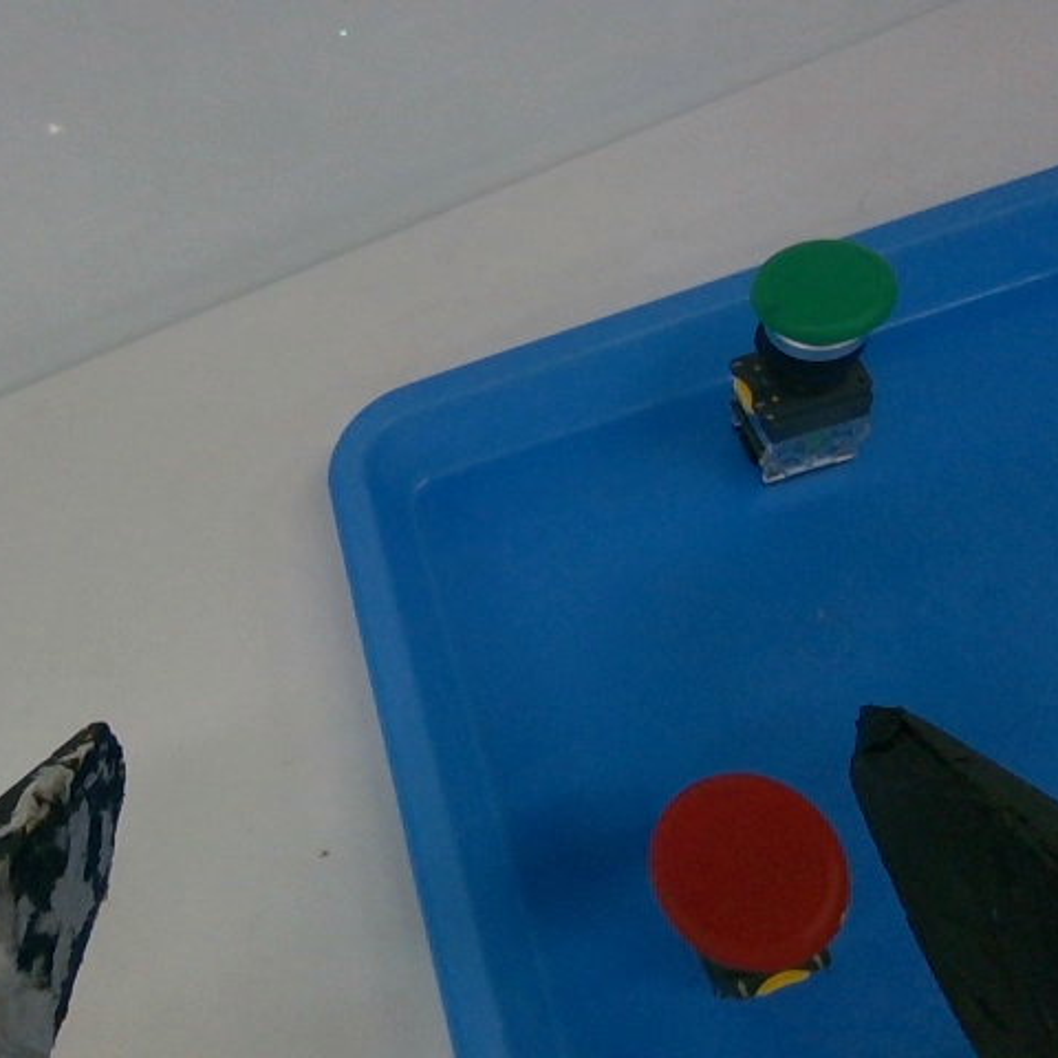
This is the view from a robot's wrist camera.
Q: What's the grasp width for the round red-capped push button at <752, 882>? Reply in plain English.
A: The estimated width of the round red-capped push button at <752, 882> is 3.6 centimetres.
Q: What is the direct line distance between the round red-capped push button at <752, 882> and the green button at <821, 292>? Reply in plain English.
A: The 3D distance between the round red-capped push button at <752, 882> and the green button at <821, 292> comes to 16.3 centimetres.
